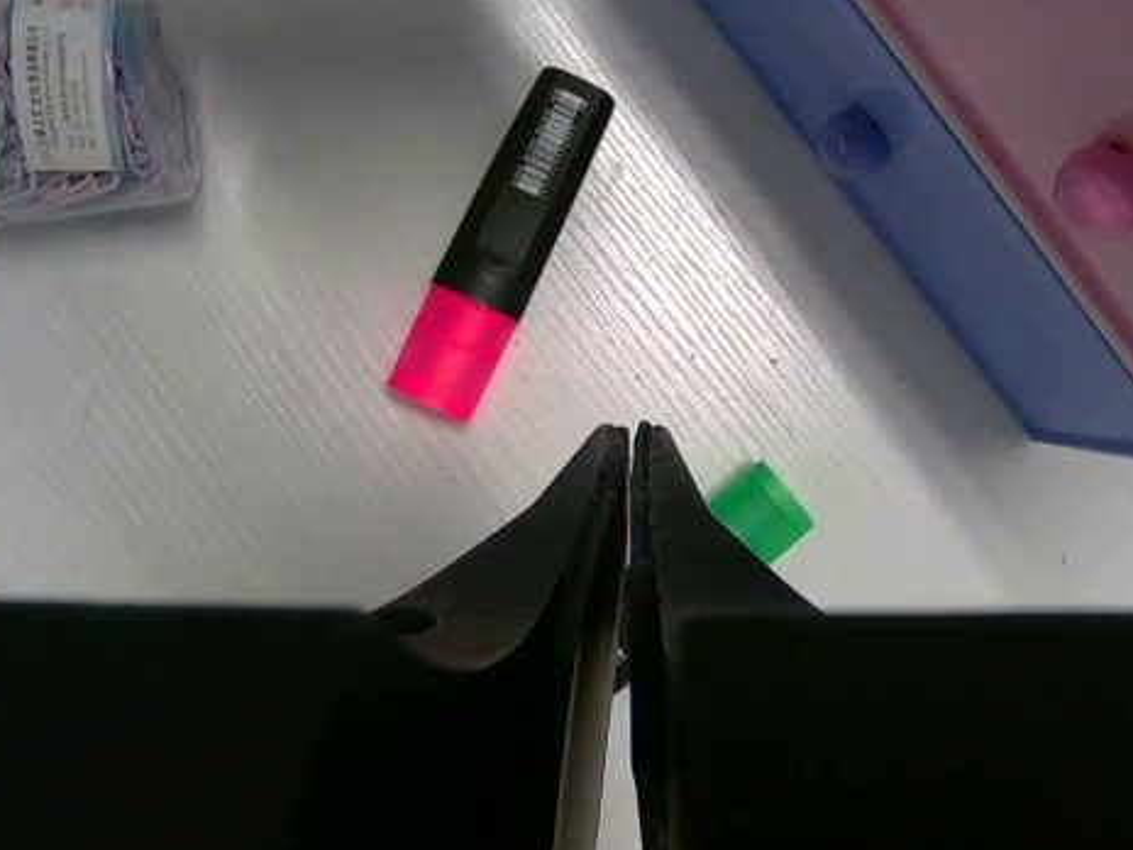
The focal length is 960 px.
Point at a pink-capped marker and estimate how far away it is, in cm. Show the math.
Location: (489, 269)
Edges: (426, 405), (580, 78)
Size in pixels = sqrt((580 - 426)^2 + (405 - 78)^2) = 361 px
Physical size: about 10.4 cm
Depth = focal length * physical size / size in pixels = 960 * 10.4 / 361 = 27.7 cm
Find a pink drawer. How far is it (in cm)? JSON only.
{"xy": [1031, 13], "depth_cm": 18.1}
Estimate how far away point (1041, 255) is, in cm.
22.8
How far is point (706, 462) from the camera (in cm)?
29.2
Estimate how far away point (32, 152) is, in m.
0.220
